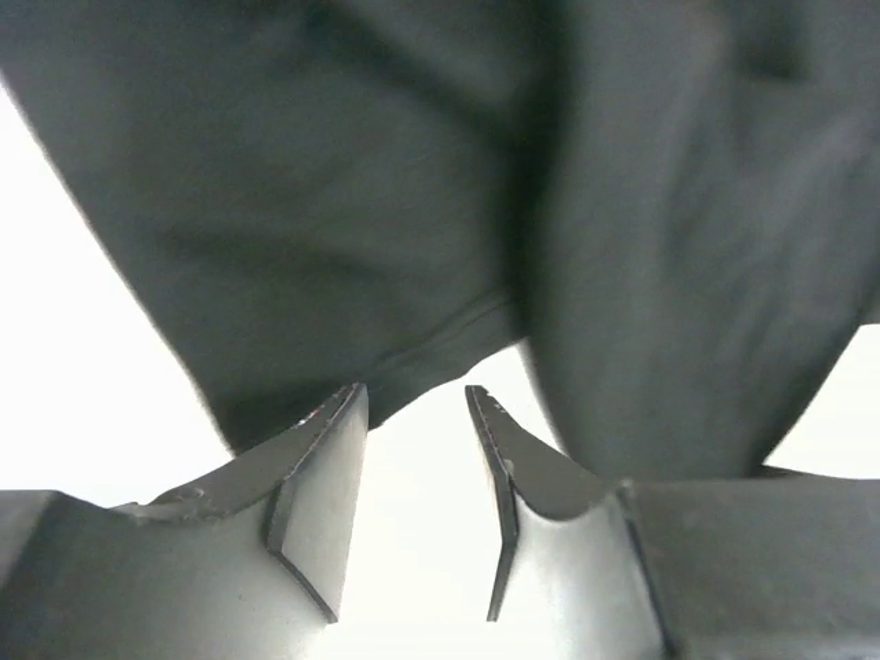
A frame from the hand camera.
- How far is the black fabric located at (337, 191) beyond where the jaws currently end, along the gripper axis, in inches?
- 1.9in or so.
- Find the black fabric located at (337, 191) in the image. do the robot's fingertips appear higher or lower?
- The robot's fingertips are lower in the image.
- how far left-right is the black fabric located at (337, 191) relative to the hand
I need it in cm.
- That's 2.2cm left.
